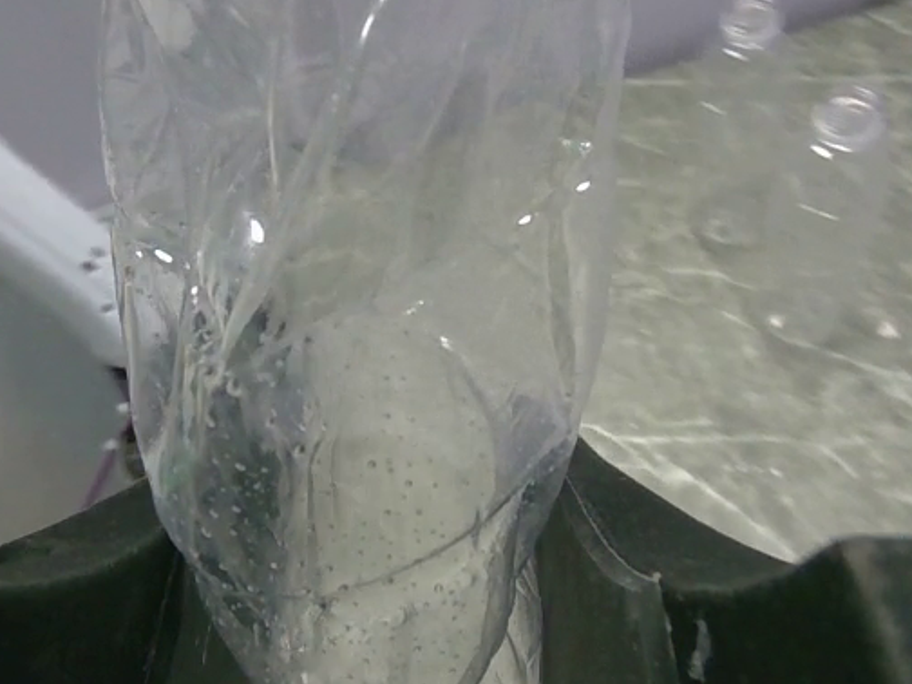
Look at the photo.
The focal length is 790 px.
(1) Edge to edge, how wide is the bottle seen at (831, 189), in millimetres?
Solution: Maybe 62mm.
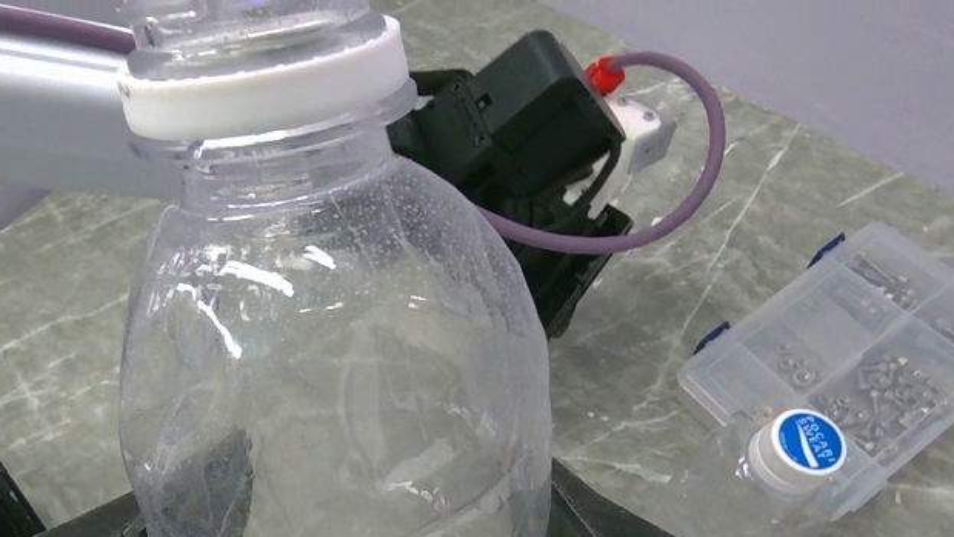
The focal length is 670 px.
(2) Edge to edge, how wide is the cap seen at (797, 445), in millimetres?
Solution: Maybe 36mm.
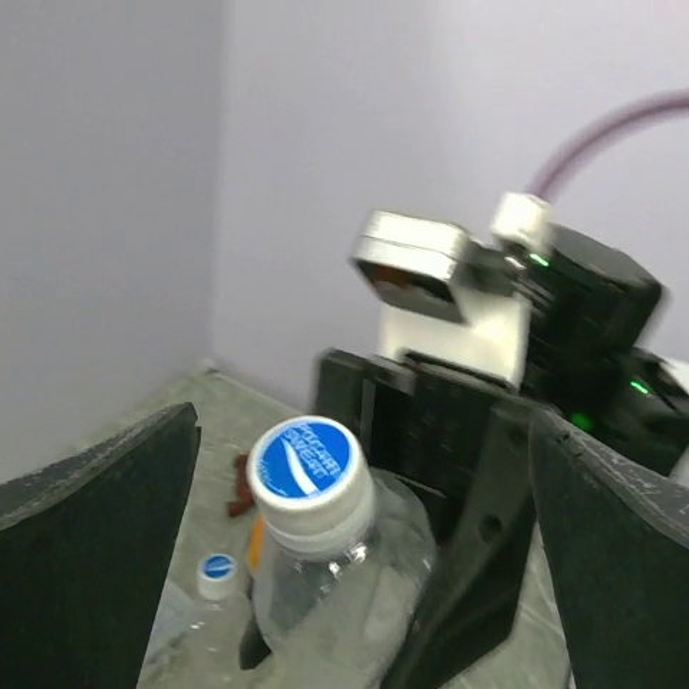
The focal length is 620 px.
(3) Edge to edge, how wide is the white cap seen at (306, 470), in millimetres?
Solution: Maybe 29mm.
